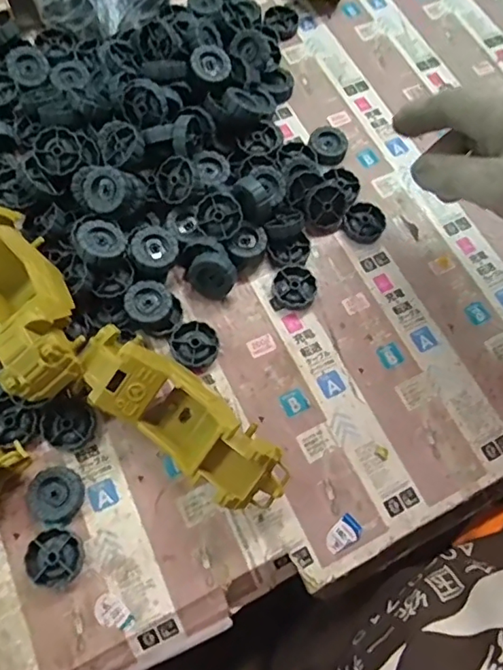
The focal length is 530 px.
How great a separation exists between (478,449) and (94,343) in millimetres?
314

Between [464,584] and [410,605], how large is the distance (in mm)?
40

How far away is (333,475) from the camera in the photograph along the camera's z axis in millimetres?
412

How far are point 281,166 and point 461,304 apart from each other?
206 millimetres

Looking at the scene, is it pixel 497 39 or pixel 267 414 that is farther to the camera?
pixel 497 39

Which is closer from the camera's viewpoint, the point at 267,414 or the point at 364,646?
the point at 364,646

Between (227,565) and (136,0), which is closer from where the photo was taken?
(227,565)

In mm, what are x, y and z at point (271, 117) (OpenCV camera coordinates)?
(20, -215, 522)

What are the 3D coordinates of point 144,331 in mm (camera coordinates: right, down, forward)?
(-89, -3, 437)

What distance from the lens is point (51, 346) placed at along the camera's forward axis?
35.6 cm

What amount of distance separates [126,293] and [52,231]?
8.9cm

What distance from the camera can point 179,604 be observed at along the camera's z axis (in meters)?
0.37

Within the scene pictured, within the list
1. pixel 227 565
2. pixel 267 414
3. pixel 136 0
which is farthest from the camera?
pixel 136 0

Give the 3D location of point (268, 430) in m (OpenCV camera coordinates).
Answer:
(0.014, 0.077, 0.423)

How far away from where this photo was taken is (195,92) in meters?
0.49

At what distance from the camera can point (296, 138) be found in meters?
0.53

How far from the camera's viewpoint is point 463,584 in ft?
1.15

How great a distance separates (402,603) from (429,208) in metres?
0.34

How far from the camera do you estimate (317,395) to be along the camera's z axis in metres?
0.44

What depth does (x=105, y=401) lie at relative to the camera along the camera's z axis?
1.228 ft

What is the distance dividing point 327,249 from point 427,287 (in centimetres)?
9.7

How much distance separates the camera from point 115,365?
1.215 ft

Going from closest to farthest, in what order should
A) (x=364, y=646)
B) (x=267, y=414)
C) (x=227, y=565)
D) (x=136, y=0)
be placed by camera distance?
(x=364, y=646) < (x=227, y=565) < (x=267, y=414) < (x=136, y=0)
